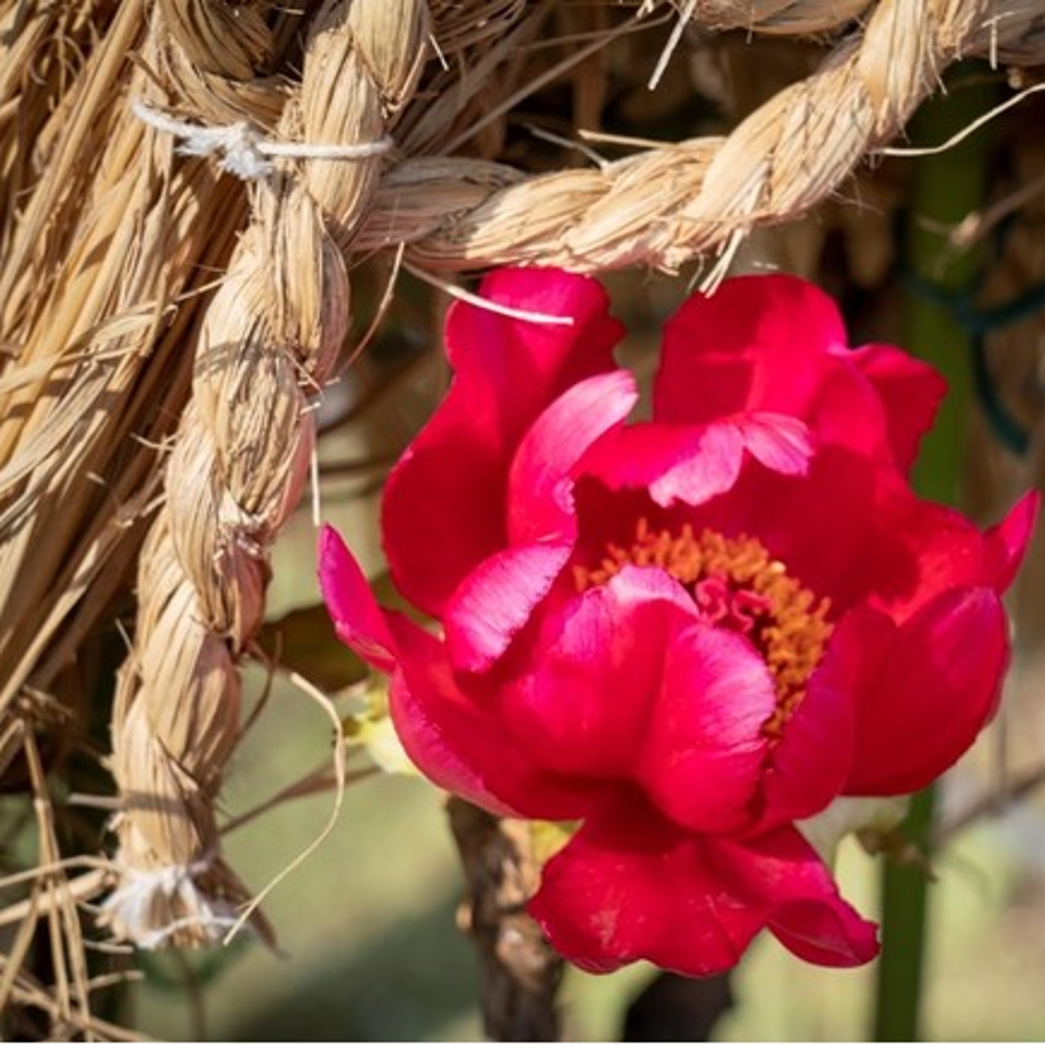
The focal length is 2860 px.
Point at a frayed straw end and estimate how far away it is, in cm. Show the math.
Position in the image: (174, 906)
Endpoints: (102, 906), (265, 926)
Size in pixels = √((265 - 102)² + (926 - 906)²) = 164 px
Actual size ≈ 3.1 cm
Distance = focal length · actual size / size in pixels = 2860 · 3.1 / 164 = 54.1 cm
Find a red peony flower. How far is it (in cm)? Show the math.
Position in the image: (681, 611)
Endpoints: (589, 279), (801, 957)
Size in pixels = √((801 - 589)² + (957 - 279)²) = 710 px
Actual size ≈ 13.1 cm
Distance = focal length · actual size / size in pixels = 2860 · 13.1 / 710 = 52.8 cm
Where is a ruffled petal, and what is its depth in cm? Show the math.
Position in the image: (486, 424)
Endpoints: (402, 592), (563, 272)
Size in pixels = √((563 - 402)² + (592 - 272)²) = 358 px
Actual size ≈ 6.8 cm
Distance = focal length · actual size / size in pixels = 2860 · 6.8 / 358 = 54.3 cm
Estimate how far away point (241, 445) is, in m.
0.510
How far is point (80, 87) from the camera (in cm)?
55.0
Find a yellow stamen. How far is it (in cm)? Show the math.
Position in the image: (736, 599)
Endpoints: (635, 529), (817, 657)
Size in pixels = √((817 - 635)² + (657 - 529)²) = 223 px
Actual size ≈ 4.3 cm
Distance = focal length · actual size / size in pixels = 2860 · 4.3 / 223 = 55.1 cm
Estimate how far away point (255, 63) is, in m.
0.523
